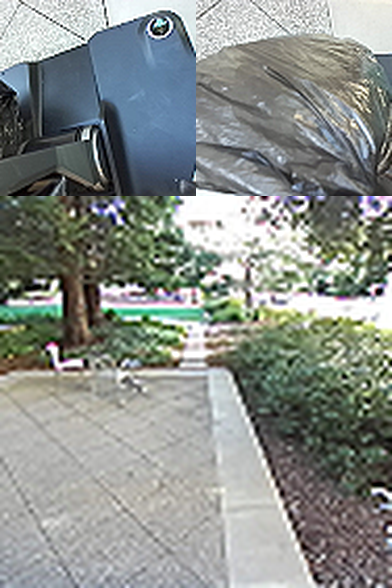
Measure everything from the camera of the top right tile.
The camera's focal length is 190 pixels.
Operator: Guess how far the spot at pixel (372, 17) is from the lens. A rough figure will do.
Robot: Approximately 95 cm.
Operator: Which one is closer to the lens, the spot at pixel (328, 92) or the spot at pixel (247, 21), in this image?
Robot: The spot at pixel (328, 92).
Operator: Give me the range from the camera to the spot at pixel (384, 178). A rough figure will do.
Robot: Approximately 13 cm.
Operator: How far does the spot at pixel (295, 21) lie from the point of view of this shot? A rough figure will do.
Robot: Approximately 86 cm.
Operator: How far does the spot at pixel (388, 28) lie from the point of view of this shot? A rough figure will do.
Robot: Approximately 96 cm.
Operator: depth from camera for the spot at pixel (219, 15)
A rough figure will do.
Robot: Approximately 81 cm.
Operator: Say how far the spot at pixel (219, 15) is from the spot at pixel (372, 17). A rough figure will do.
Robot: Approximately 72 cm.
